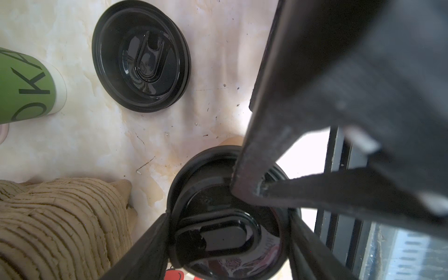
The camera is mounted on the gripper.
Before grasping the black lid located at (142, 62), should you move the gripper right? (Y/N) N
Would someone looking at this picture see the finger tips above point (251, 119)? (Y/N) N
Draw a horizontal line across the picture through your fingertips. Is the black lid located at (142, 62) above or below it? above
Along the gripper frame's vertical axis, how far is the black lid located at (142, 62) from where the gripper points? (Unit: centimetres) up: 8
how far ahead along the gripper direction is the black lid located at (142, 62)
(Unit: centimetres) 12
